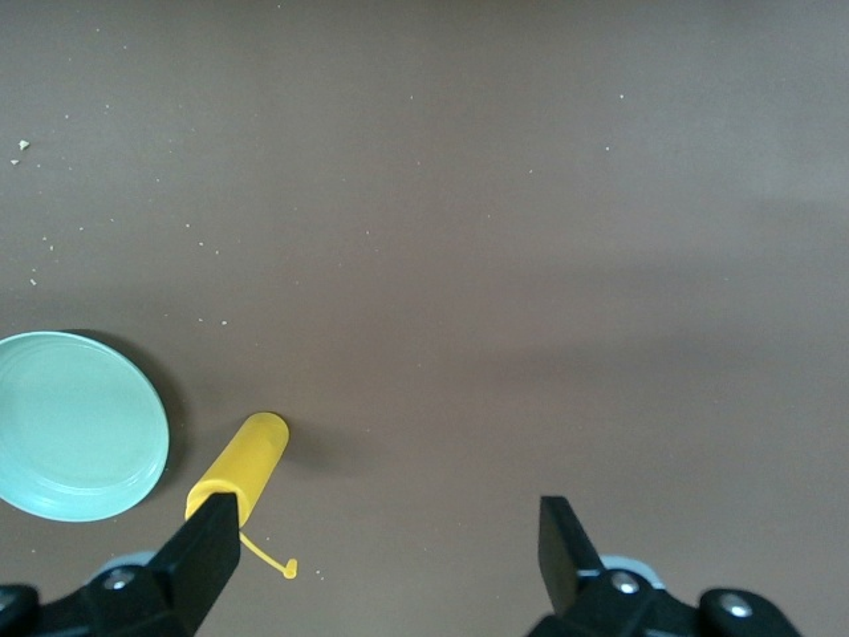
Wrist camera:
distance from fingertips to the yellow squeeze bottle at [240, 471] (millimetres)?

approximately 288 millimetres

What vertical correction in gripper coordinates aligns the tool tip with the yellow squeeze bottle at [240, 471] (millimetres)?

down 89 millimetres

